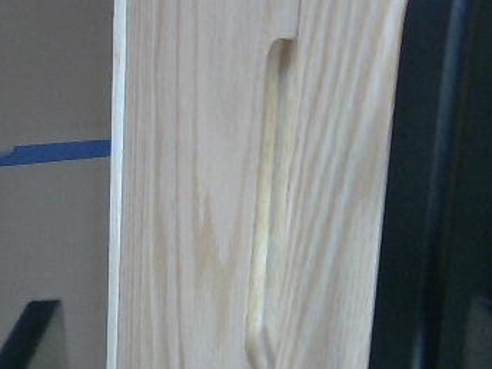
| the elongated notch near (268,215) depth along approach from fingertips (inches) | 3.2 |
